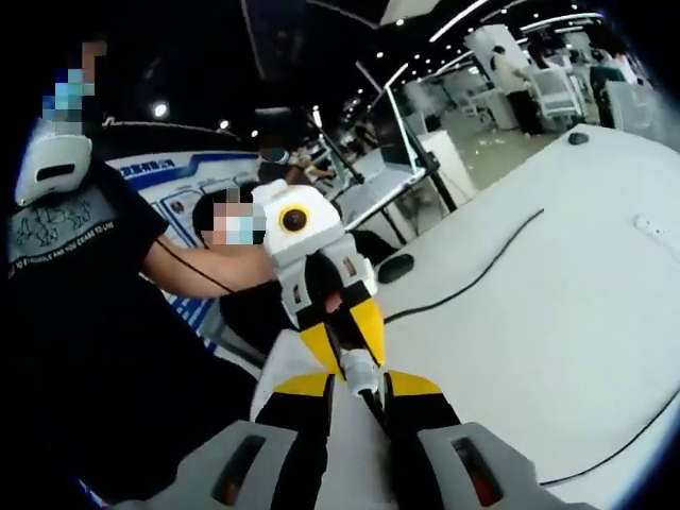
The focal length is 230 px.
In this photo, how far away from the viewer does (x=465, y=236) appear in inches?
18.36

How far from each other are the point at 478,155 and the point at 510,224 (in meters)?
2.882

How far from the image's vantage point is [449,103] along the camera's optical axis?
3.634 m

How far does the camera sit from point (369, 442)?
0.829 ft

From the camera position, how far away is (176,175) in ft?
4.812

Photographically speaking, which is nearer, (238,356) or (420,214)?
(238,356)

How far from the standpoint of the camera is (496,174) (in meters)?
1.866

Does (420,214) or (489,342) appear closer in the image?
(489,342)

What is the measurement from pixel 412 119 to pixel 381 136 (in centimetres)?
190.5

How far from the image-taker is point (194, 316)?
48.21 inches

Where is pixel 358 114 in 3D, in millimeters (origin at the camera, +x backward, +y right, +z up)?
(-4094, 195, 3244)

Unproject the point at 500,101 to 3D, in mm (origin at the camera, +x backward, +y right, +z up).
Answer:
(-2123, 2280, 2451)

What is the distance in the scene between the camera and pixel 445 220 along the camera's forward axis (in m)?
0.570

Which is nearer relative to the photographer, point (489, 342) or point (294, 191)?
point (294, 191)

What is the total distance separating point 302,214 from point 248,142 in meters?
3.638

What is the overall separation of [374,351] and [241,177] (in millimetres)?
2872

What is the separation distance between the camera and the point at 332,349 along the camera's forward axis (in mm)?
150

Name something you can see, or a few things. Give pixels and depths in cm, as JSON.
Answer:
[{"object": "gland", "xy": [358, 372], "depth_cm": 12.7}]
